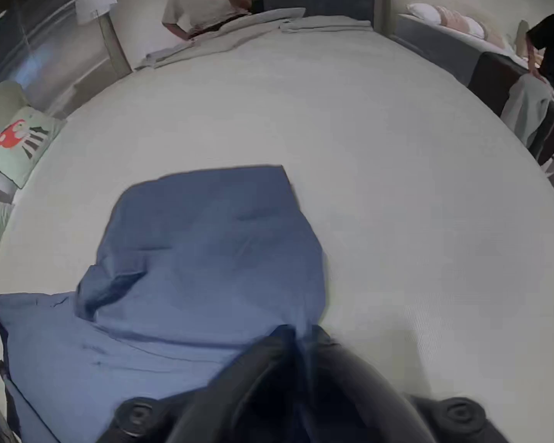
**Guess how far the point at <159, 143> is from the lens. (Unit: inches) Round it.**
10 in

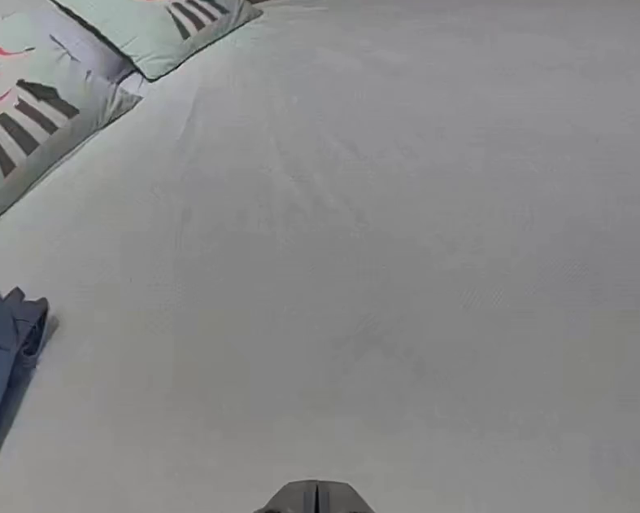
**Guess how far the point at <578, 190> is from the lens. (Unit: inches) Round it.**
12 in

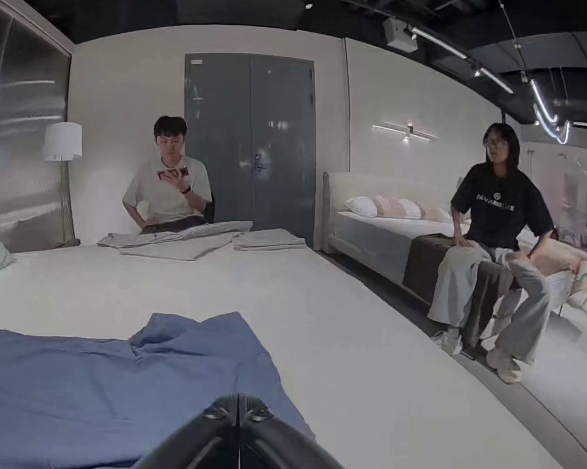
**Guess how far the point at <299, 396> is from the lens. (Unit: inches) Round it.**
11 in

